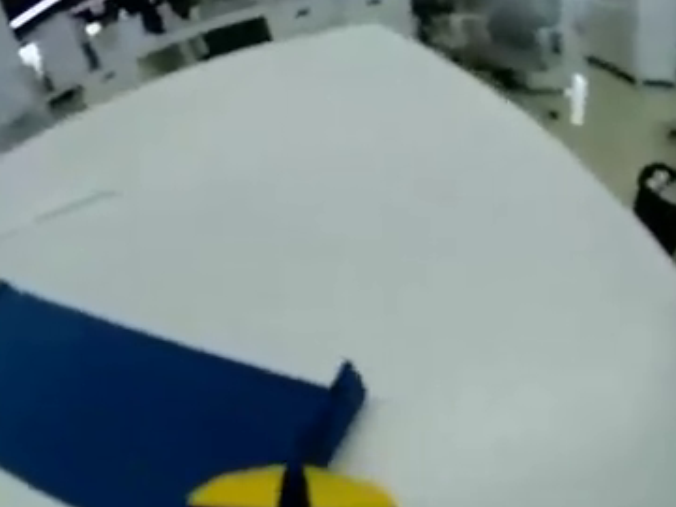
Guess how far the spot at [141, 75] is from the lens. 194.7 centimeters.
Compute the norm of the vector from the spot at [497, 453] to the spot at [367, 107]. 37.9 centimeters.
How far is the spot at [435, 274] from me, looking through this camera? 22.0 centimeters.
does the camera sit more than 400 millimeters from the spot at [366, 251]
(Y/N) N.
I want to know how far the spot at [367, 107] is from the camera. 42.5 centimeters.
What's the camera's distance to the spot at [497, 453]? 13.8 centimeters.
